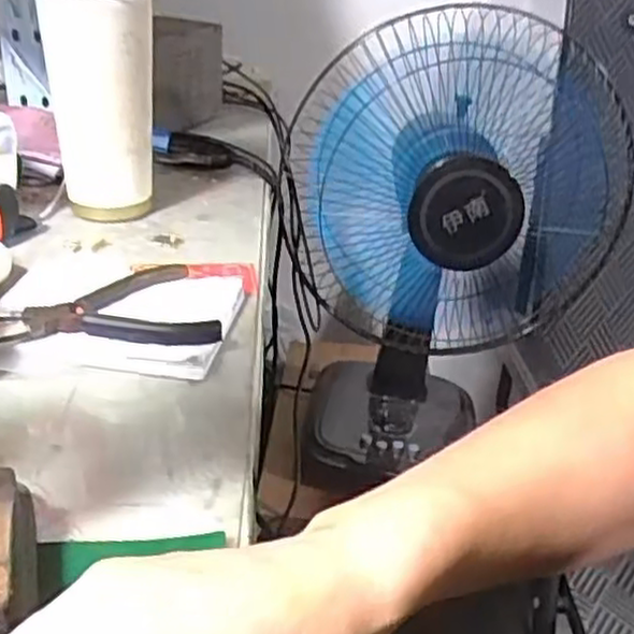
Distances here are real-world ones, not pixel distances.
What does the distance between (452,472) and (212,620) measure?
12.6 cm

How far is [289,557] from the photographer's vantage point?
25.2 centimetres

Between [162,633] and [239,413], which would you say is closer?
[162,633]

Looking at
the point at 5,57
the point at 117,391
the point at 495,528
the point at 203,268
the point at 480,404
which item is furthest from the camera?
the point at 480,404

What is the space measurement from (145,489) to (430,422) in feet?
2.020

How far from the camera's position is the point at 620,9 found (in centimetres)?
106.0

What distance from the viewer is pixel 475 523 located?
284 mm

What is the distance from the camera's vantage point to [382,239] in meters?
0.796

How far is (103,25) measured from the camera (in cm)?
55.9

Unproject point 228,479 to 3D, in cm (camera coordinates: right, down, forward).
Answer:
(-4.2, 7.6, 36.8)

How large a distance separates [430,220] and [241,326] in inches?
10.55

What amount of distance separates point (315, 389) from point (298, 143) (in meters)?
0.377

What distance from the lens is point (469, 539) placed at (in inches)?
11.04

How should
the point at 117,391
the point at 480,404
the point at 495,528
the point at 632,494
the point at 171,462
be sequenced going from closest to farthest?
the point at 495,528, the point at 632,494, the point at 171,462, the point at 117,391, the point at 480,404

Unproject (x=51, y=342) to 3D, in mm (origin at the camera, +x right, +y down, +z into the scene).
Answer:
(-153, 15, 455)

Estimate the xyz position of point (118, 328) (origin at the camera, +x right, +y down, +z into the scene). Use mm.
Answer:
(-115, 7, 458)

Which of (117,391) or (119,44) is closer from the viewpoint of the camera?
(117,391)

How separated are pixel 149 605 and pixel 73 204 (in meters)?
0.473

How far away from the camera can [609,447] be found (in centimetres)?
33.2

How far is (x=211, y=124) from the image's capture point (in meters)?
0.921

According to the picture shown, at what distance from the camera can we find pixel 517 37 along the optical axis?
2.338ft

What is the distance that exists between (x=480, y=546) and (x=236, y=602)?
103mm

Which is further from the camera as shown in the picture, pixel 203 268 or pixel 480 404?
pixel 480 404
